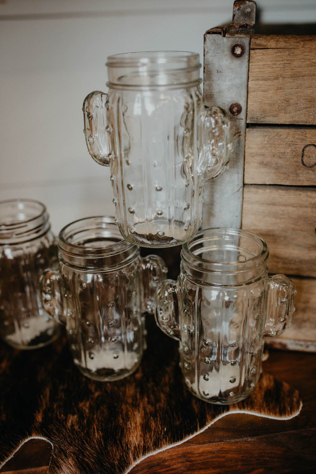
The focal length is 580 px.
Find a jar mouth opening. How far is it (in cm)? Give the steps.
Position in the image: (155, 59)
Edge pixels: (107, 59), (198, 58)
Span in the image = √((198 - 107)² + (59 - 58)²) = 91 px
True span ≈ 6.5 cm
Depth = focal length × true span / span in the image = 580 × 6.5 / 91 = 41.4 cm
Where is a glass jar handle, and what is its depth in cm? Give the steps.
Position in the image: (96, 127)
Edge pixels: (94, 91), (102, 165)
Span in the image = √((102 - 94)² + (165 - 91)²) = 74 px
True span ≈ 5.9 cm
Depth = focal length × true span / span in the image = 580 × 5.9 / 74 = 46.2 cm
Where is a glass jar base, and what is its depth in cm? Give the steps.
Position in the image: (107, 373)
Edge pixels: (82, 374), (138, 368)
Span in the image = √((138 - 82)² + (374 - 368)²) = 56 px
True span ≈ 4.9 cm
Depth = focal length × true span / span in the image = 580 × 4.9 / 56 = 50.8 cm
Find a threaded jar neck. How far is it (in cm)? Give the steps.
Position in the image: (153, 69)
Edge pixels: (108, 71), (200, 67)
Span in the image = √((200 - 108)² + (71 - 67)²) = 92 px
True span ≈ 6.5 cm
Depth = focal length × true span / span in the image = 580 × 6.5 / 92 = 41.0 cm
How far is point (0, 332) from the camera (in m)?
0.572
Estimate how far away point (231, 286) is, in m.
0.444
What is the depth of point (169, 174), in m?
0.434
